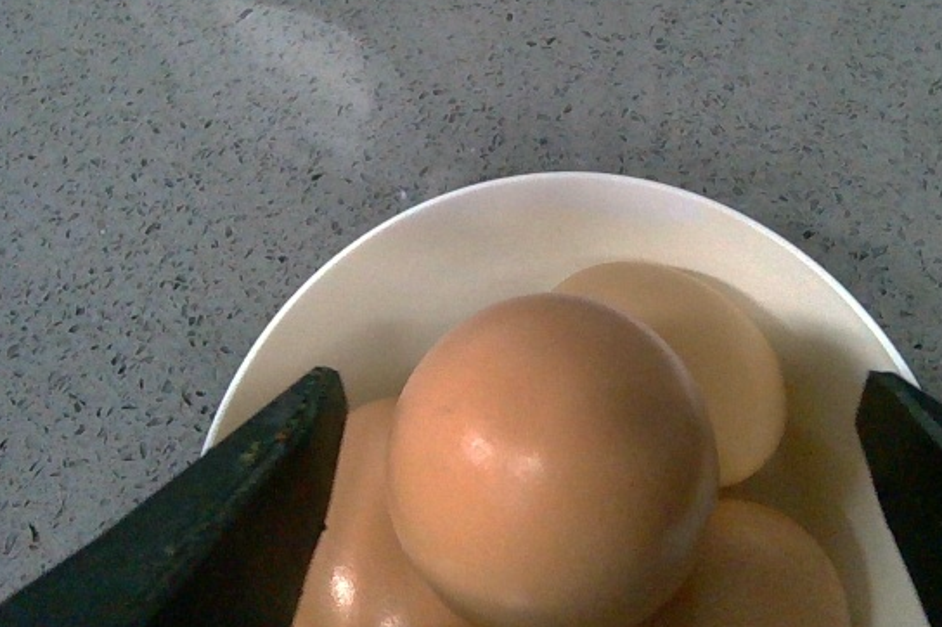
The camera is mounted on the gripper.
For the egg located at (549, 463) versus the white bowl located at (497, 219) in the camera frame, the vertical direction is down.
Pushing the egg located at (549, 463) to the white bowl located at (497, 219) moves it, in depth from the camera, farther
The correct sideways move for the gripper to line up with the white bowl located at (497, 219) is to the left.
